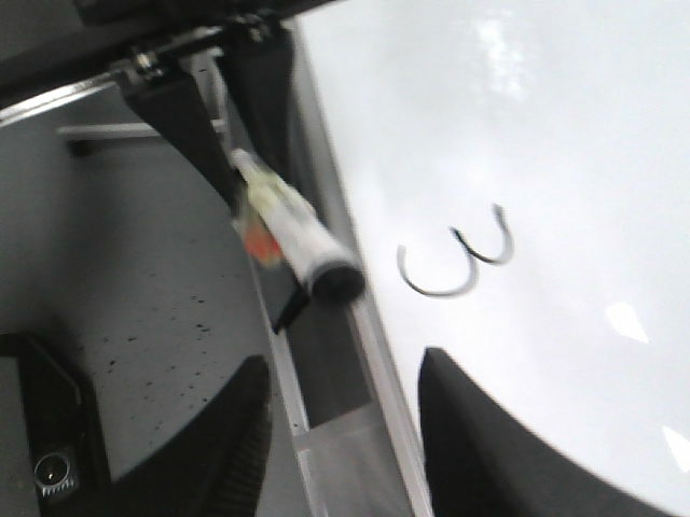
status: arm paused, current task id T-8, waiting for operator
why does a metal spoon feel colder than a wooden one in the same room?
metal conducts heat away from your hand faster than wood does.
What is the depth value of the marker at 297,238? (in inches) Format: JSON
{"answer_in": 5.8}
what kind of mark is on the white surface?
a dark, wavy curved line
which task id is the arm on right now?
the arm is on task T-8.
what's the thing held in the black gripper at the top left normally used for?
writing or drawing
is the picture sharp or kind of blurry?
kind of blurry
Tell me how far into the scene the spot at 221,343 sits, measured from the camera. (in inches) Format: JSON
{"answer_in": 45.7}
